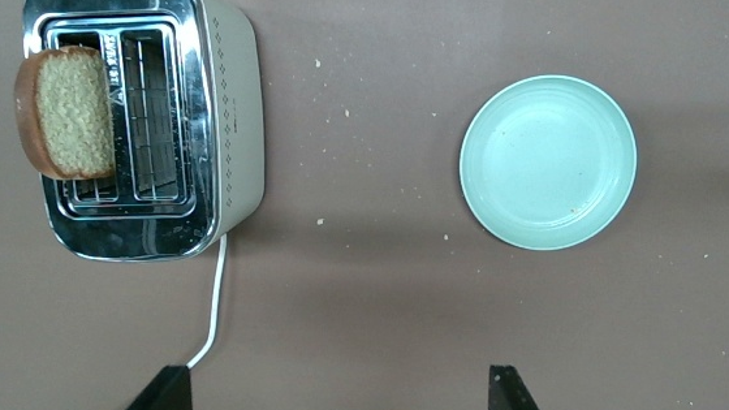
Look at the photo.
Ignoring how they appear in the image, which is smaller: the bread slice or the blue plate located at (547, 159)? bread slice
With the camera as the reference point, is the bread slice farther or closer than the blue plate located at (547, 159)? closer
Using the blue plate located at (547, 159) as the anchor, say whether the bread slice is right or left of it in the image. left
